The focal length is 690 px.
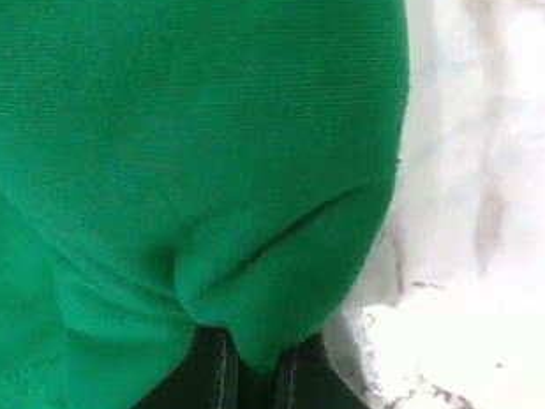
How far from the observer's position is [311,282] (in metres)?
0.118

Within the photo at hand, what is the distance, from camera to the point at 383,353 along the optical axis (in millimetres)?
165

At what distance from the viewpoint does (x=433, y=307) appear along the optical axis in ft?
0.522

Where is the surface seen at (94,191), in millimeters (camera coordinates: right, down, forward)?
(-31, -2, 121)

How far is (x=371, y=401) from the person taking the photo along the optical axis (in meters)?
0.170

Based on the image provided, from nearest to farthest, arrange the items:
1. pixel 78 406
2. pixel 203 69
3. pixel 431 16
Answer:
pixel 203 69 < pixel 431 16 < pixel 78 406

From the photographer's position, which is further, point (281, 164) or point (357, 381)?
point (357, 381)

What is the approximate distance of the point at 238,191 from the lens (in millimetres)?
116

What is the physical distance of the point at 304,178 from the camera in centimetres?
11.6

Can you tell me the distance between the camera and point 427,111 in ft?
0.476

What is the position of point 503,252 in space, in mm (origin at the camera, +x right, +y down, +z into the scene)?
(52, 11, 152)

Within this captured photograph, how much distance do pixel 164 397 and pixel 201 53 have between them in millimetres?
54

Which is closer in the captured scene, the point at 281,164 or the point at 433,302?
the point at 281,164

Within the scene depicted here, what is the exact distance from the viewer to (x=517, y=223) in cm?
14.9

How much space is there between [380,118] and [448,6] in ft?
0.121

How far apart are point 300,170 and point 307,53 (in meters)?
0.019

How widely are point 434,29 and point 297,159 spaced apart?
4.7 cm

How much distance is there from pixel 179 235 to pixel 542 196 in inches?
3.10

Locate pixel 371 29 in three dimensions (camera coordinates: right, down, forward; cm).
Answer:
(1.6, -2.9, 11.4)

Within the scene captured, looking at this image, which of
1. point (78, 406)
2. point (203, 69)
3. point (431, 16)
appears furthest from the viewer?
point (78, 406)

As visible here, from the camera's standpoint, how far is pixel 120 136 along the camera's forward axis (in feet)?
0.383

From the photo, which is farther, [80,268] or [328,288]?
[80,268]

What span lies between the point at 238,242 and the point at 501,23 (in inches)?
2.73
